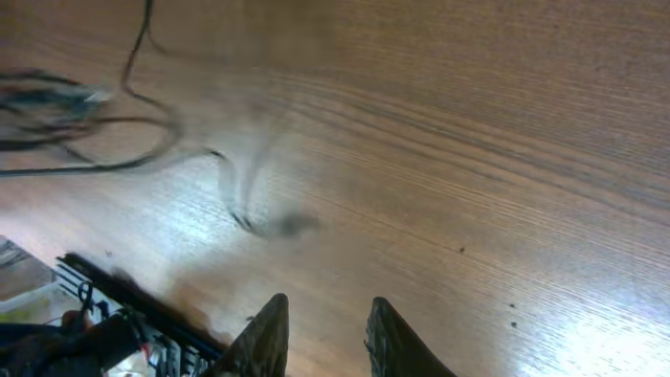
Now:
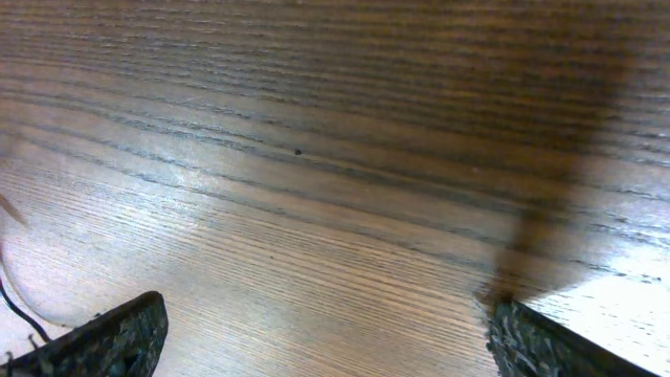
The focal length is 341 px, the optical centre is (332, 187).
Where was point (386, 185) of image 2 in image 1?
[472, 145]
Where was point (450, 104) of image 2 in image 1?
[501, 119]
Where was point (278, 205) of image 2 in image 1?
[424, 151]
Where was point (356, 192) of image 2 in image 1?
[459, 147]
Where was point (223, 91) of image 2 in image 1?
[417, 103]
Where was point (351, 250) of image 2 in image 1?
[450, 173]
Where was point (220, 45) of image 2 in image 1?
[422, 87]
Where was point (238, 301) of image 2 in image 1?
[381, 200]
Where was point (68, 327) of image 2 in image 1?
[241, 225]
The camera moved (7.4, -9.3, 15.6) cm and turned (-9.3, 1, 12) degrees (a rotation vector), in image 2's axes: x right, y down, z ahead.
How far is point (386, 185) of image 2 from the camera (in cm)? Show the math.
Match in image 1: (472, 145)
Lens distortion: small
Without the rotation = (472, 145) rotated by (9.3, -1, -12) degrees = (453, 59)
Parallax in y = 59 - 185 = -126 px
Pixels from centre = 59 - 187 = -128 px
Depth = (focal length * move down - pixels from centre * move ahead) / parallax = (341 * (-9.3) - (-128) * 15.6) / (-126) = (-3171.3 - (-1996.8)) / (-126) = -1174.5 / (-126) = 9.3 cm
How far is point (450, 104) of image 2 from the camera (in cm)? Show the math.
Match in image 1: (501, 119)
Lens distortion: small
Without the rotation = (501, 119) rotated by (9.3, -1, -12) degrees = (478, 25)
Parallax in y = 25 - 104 = -79 px
Pixels from centre = 25 - 187 = -162 px
Depth = (focal length * move down - pixels from centre * move ahead) / parallax = (341 * (-9.3) - (-162) * 15.6) / (-79) = (-3171.3 - (-2527.2)) / (-79) = -644.1 / (-79) = 8.2 cm
